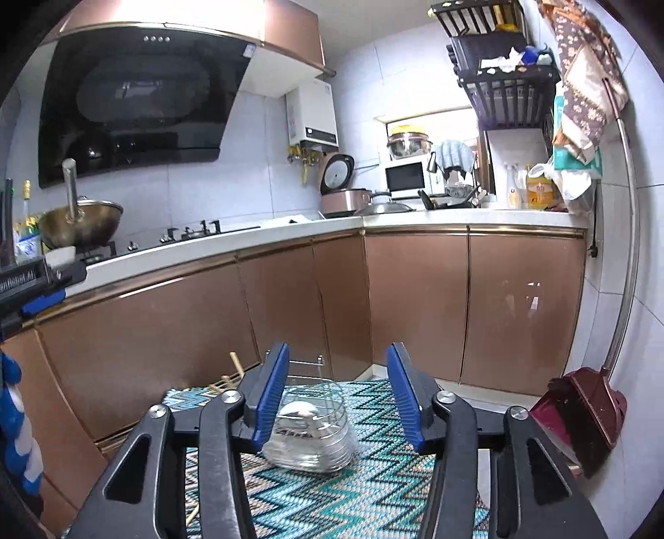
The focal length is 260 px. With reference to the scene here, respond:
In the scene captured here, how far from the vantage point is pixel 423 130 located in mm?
1310

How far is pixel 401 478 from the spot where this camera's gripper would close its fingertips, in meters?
0.280

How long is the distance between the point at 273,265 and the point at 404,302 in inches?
22.56

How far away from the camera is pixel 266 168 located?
1.295 m

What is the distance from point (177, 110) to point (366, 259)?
40.62 inches

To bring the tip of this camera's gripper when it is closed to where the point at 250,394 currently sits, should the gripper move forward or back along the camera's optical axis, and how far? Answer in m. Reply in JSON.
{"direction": "back", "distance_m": 0.055}

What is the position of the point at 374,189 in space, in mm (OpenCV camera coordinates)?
(240, -598, 1569)

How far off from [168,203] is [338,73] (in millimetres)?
1542

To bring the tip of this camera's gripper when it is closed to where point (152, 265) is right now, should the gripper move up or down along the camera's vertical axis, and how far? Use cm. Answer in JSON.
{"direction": "up", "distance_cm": 7.2}

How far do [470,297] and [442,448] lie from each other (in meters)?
0.913

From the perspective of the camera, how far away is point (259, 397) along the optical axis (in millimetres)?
72

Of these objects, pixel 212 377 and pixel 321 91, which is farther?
pixel 321 91

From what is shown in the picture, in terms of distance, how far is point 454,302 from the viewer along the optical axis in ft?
2.940

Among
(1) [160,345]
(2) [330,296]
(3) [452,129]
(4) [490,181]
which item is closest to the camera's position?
(1) [160,345]

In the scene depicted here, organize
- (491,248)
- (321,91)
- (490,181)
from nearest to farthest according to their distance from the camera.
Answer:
(491,248) < (490,181) < (321,91)

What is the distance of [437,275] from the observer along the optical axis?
36.06 inches

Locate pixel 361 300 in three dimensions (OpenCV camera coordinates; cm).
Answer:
(10.1, 8.1, 110.0)

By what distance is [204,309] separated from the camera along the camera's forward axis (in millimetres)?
565

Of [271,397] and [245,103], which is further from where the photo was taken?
[245,103]

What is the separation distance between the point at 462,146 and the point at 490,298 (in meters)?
0.755

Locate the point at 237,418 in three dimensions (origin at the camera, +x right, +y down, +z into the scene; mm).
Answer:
(-31, 42, 66)

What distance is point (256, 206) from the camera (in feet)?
4.169

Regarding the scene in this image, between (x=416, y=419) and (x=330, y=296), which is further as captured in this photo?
(x=330, y=296)

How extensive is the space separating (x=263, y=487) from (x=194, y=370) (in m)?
0.386

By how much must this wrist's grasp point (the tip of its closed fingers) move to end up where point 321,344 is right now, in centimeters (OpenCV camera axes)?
(-6.3, 19.2, 78.9)

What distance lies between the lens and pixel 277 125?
1299 mm

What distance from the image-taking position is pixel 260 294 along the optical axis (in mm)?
699
